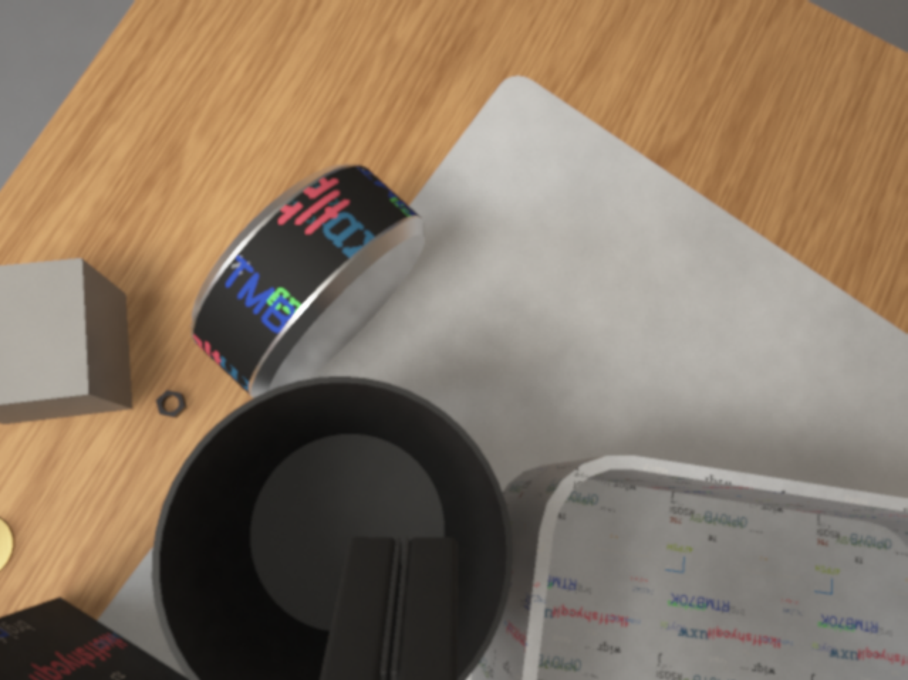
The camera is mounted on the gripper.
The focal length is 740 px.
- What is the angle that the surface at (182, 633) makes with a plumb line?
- ~0 degrees
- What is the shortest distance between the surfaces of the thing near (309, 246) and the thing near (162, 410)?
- ~1.1 inches
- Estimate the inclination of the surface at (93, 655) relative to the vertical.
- ~0 degrees
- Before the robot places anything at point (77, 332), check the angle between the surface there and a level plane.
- ~2 degrees
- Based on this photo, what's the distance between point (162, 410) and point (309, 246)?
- ~4.3 inches
